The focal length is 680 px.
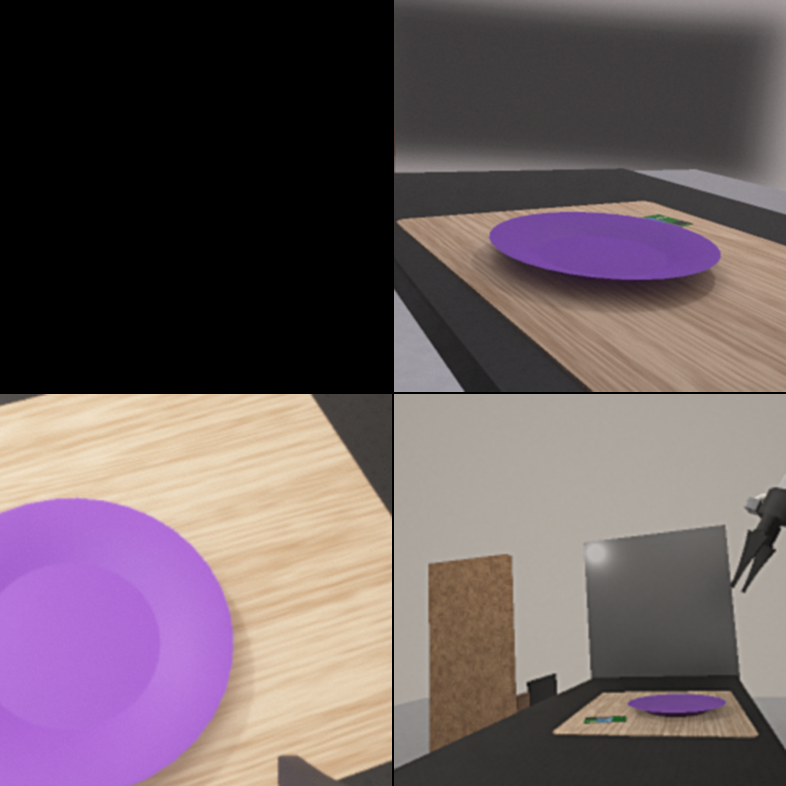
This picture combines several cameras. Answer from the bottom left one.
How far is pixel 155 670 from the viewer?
432mm

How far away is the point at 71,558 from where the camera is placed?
1.524 ft

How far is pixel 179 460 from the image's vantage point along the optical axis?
0.522 meters

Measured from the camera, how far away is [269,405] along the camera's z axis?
0.558 m

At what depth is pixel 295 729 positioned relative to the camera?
42.8 cm

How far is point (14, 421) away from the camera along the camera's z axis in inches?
20.71
